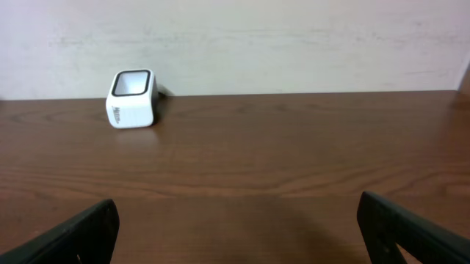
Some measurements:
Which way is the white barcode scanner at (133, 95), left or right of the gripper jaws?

Easy: left.

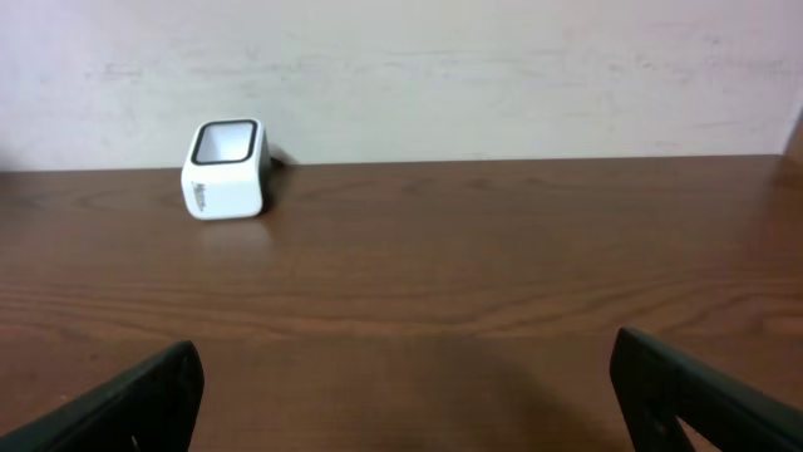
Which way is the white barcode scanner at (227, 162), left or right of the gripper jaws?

Easy: left.

